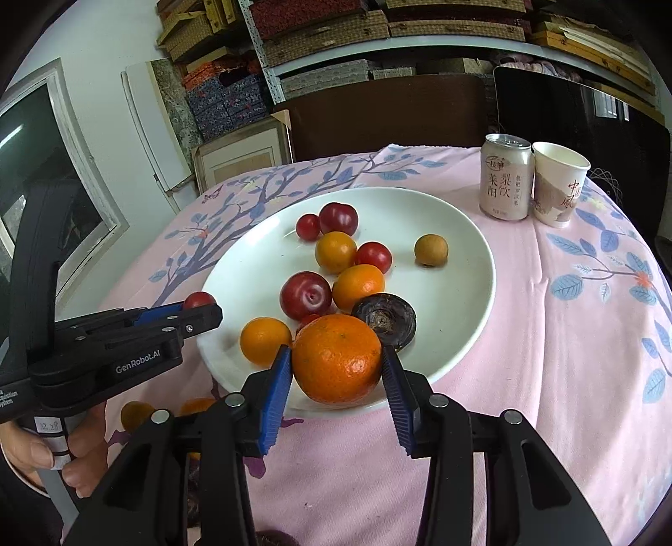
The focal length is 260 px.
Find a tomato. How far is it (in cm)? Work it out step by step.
Location: (372, 253)
Endpoints: (357, 250), (392, 261)
Size in pixels = √((392 − 357)² + (261 − 250)²) = 37 px
Physical size ≈ 3.0 cm
Depth = focal length × physical size / size in pixels = 260 × 3.0 / 37 = 21.1 cm
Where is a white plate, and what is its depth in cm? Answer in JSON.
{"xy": [451, 298], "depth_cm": 18.5}
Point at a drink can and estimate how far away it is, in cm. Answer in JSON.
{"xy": [507, 160], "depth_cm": 19.7}
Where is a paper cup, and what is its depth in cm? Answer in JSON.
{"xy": [549, 207], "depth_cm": 20.5}
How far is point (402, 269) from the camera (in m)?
0.22
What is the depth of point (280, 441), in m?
0.15
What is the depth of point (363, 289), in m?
0.18
